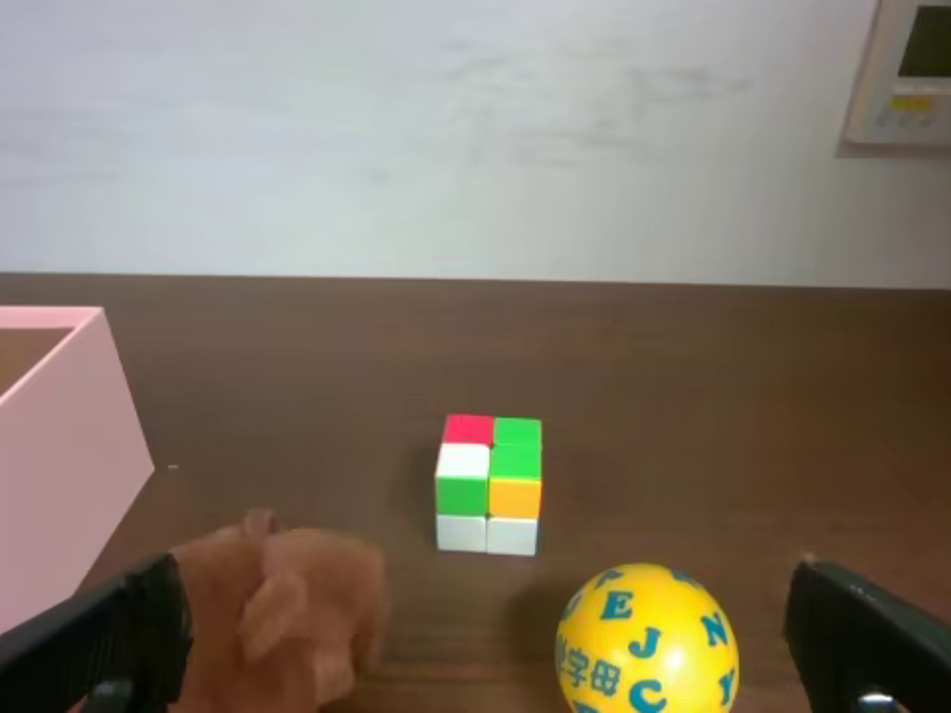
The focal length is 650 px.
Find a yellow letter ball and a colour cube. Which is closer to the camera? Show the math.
Yellow letter ball: at (644, 646), depth ≈ 21.0 cm
Colour cube: at (490, 448), depth ≈ 31.1 cm
Compare the depths: 21.0 < 31.1
Answer: yellow letter ball
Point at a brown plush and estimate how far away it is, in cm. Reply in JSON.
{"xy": [284, 587], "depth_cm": 21.6}
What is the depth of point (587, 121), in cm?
54.1
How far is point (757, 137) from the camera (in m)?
0.544
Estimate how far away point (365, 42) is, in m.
0.518
